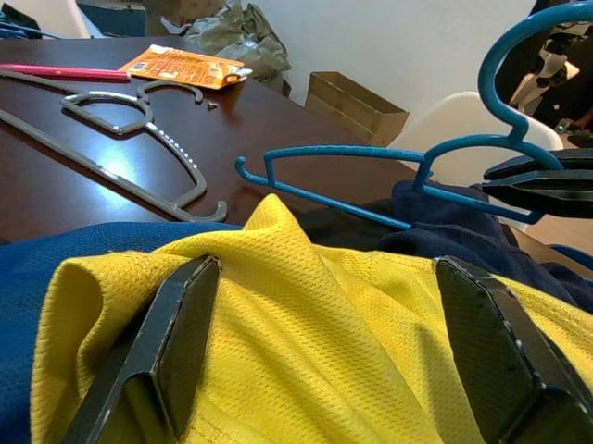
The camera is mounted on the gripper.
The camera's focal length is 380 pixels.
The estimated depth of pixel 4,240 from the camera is 22.5 cm.
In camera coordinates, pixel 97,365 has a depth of 7.6 cm.
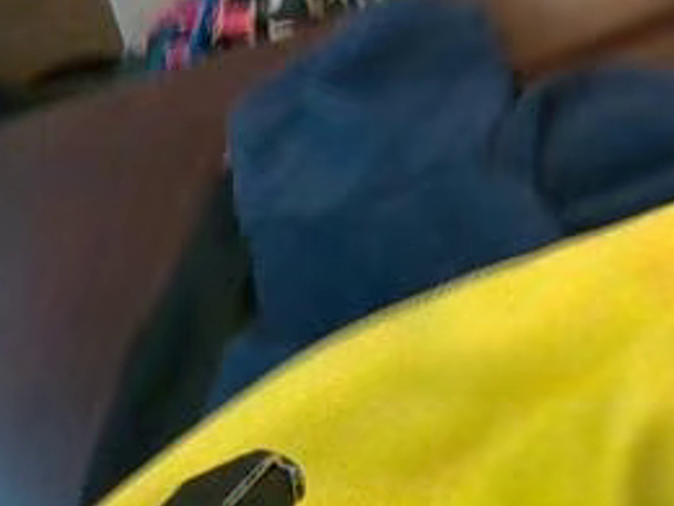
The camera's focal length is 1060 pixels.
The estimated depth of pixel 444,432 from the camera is 13.3 cm.
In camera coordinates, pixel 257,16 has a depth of 68.8 cm.
